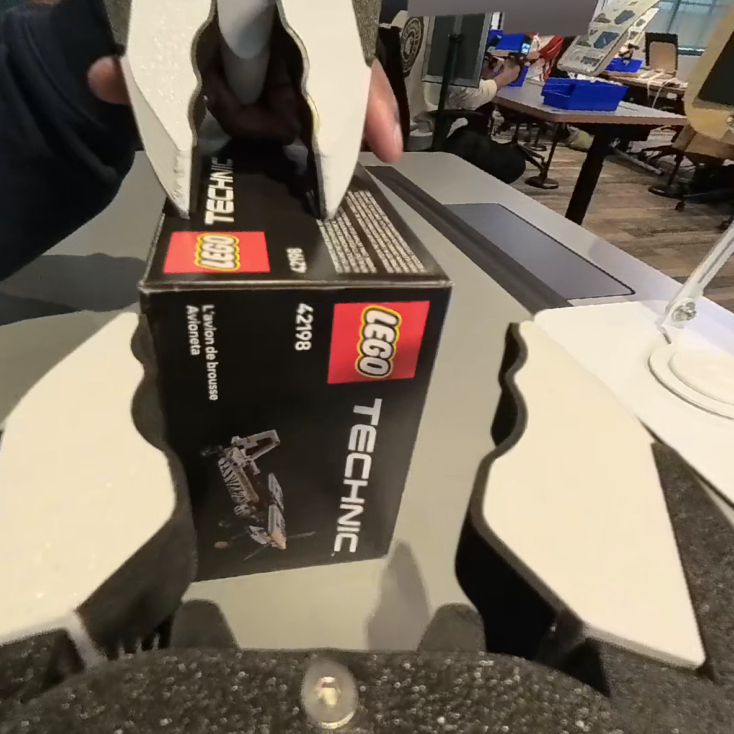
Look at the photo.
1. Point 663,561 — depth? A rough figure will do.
approximately 7 cm
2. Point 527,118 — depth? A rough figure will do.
approximately 335 cm
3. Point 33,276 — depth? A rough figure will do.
approximately 40 cm
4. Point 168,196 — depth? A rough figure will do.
approximately 16 cm
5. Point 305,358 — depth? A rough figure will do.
approximately 15 cm
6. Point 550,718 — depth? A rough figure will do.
approximately 5 cm
